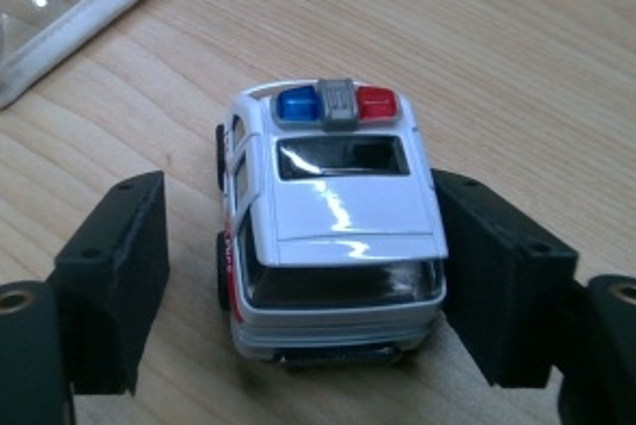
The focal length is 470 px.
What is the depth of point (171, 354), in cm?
9.8
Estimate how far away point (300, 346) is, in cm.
8.8
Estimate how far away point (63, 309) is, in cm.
6.3
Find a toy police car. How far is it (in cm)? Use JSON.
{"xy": [330, 225], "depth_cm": 6.9}
